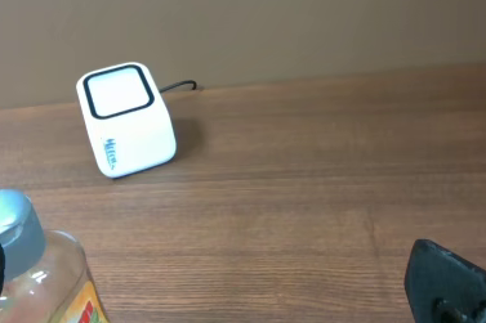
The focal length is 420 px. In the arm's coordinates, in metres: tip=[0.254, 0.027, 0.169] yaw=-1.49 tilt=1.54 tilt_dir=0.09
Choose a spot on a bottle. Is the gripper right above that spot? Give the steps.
Bottle: at (49, 306)
Spot straight below the gripper: below the image
Offset right in the image ≈ -0.074 m
Offset up in the image ≈ 0.045 m
Image right, in the arm's axes = (cos(yaw), sin(yaw)) = (cos(-1.49), sin(-1.49)) = (0.081, -0.997)
Image up, in the arm's axes = (-sin(yaw), cos(yaw)) = (0.997, 0.081)
Move = offset right × image right + offset up × image up = -0.074 × (0.081, -0.997) + 0.045 × (0.997, 0.081) = (0.039, 0.077) m
New position = tip + move = (0.254, 0.027) + (0.039, 0.077) = (0.293, 0.104) m
Length of the move = √(0.039² + 0.077²) = 0.086 m
Lined up (within 0.02 m)? 0.086 ≥ 0.02, so no
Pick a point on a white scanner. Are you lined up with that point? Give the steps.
White scanner: at (126, 119)
Spot straight below the gripper: below the image
Offset right in the image ≈ -0.107 m
Offset up in the image ≈ 0.329 m
Image right, in the arm's axes = (cos(yaw), sin(yaw)) = (cos(-1.49), sin(-1.49)) = (0.081, -0.997)
Image up, in the arm's axes = (-sin(yaw), cos(yaw)) = (0.997, 0.081)
Move = offset right × image right + offset up × image up = -0.107 × (0.081, -0.997) + 0.329 × (0.997, 0.081) = (0.319, 0.133) m
New position = tip + move = (0.254, 0.027) + (0.319, 0.133) = (0.573, 0.160) m
Length of the move = √(0.319² + 0.133²) = 0.346 m
Lined up (within 0.02 m)? 0.346 ≥ 0.02, so no
